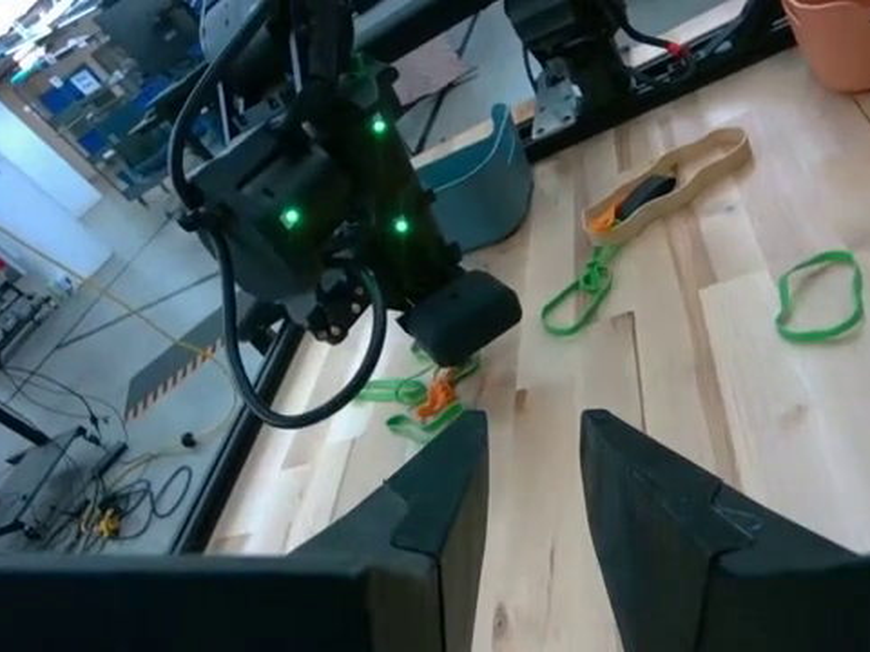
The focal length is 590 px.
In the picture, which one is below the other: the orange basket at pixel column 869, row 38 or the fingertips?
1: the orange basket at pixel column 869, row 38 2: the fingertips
2
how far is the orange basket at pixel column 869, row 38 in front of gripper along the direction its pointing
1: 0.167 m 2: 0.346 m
2
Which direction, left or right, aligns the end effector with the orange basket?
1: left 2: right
2
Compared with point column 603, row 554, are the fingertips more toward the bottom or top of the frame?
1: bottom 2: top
2
